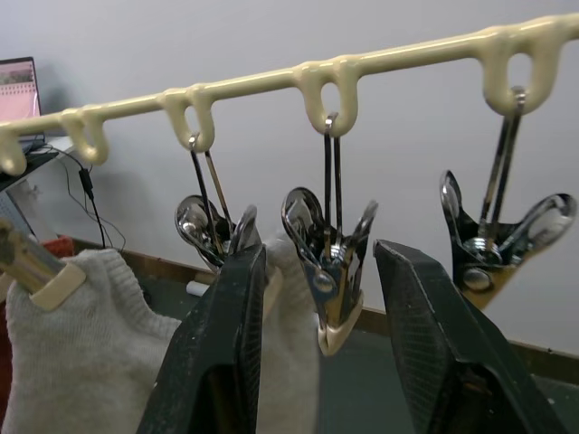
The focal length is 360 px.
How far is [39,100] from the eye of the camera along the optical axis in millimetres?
1045

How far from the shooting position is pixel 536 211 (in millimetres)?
128

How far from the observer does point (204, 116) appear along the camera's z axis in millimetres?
152

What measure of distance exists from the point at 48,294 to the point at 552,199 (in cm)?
19.8

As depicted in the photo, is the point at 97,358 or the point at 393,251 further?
the point at 97,358

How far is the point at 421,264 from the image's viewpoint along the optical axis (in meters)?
0.080

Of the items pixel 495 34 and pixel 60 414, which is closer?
pixel 495 34

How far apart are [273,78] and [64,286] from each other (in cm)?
12.2

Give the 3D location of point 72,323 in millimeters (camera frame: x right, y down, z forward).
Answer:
(-94, 45, 151)

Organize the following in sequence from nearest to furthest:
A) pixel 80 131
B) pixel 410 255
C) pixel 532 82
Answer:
pixel 410 255 < pixel 532 82 < pixel 80 131

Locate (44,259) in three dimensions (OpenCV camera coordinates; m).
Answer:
(-0.102, 0.017, 0.145)

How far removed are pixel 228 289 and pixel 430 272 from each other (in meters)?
0.044

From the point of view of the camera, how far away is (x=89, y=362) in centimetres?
15.4

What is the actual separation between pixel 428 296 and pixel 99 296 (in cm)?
14.3

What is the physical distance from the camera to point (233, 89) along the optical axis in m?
0.143

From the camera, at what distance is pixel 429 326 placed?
0.225 ft

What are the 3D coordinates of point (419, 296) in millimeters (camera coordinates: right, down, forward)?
(27, 16, 74)

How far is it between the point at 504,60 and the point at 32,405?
223 millimetres

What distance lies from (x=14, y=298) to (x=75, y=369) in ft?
0.129

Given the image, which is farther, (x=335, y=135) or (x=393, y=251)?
(x=335, y=135)

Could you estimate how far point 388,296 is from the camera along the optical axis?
0.094 meters

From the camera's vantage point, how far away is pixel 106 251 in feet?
0.542

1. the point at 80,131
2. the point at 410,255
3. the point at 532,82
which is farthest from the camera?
the point at 80,131
